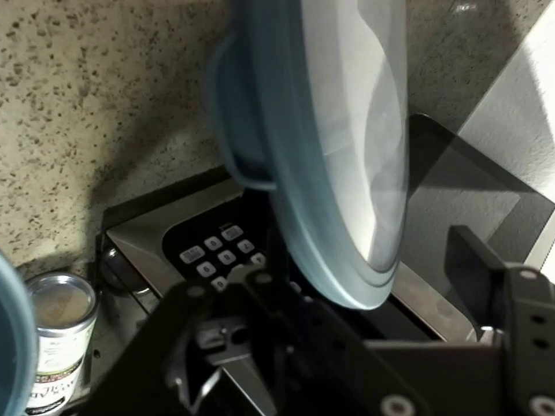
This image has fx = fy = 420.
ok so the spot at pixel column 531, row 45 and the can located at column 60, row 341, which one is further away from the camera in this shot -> spot at pixel column 531, row 45
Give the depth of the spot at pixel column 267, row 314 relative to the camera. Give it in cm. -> 10.4
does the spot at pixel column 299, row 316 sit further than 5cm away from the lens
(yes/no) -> Yes
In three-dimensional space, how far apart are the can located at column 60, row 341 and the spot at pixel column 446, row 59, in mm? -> 515
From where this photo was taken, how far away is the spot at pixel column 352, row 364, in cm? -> 7.9
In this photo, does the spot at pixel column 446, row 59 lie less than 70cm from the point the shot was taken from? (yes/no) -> Yes
